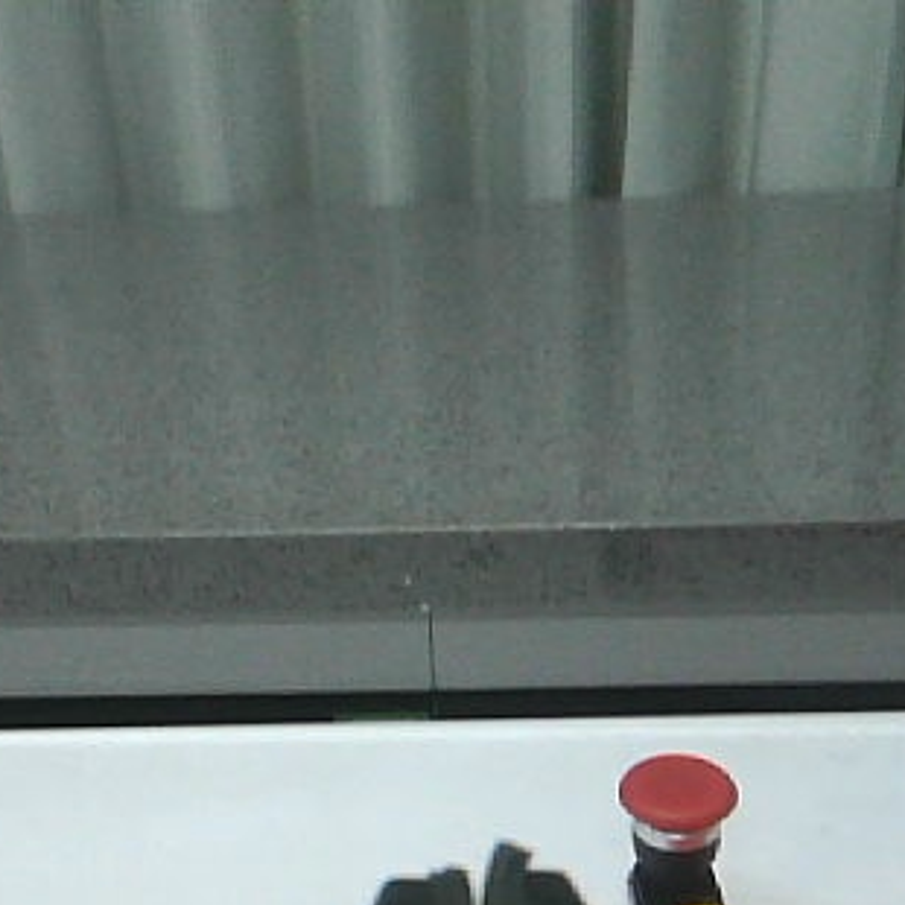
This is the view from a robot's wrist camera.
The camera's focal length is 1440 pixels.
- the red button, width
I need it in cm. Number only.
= 3.8
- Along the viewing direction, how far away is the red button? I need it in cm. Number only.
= 46.7
